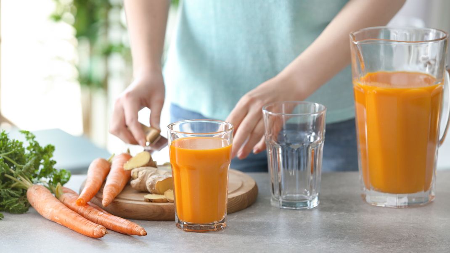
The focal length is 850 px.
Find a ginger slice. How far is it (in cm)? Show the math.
Location: (140, 161)
Edges: (123, 165), (152, 159)
Size in pixels = √((152 − 123)² + (165 − 159)²) = 30 px
Actual size ≈ 4.3 cm
Distance = focal length × actual size ÷ size in pixels = 850 × 4.3 ÷ 30 = 121.8 cm
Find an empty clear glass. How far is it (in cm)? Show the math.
Location: (295, 152)
Edges: (294, 101), (295, 208)
Size in pixels = √((295 − 294)² + (208 − 101)²) = 107 px
Actual size ≈ 14.4 cm
Distance = focal length × actual size ÷ size in pixels = 850 × 14.4 ÷ 107 = 114.4 cm
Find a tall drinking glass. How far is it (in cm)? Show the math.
Location: (200, 172)
Edges: (199, 119), (200, 231)
Size in pixels = √((200 − 199)² + (231 − 119)²) = 112 px
Actual size ≈ 13.9 cm
Distance = focal length × actual size ÷ size in pixels = 850 × 13.9 ÷ 112 = 105.5 cm
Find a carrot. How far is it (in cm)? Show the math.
Location: (98, 214)
Edges: (56, 193), (145, 235)
Size in pixels = √((145 − 56)² + (235 − 193)²) = 98 px
Actual size ≈ 12.7 cm
Distance = focal length × actual size ÷ size in pixels = 850 × 12.7 ÷ 98 = 110.2 cm
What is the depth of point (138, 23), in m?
1.415
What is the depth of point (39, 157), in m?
1.206
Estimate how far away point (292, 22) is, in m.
1.378
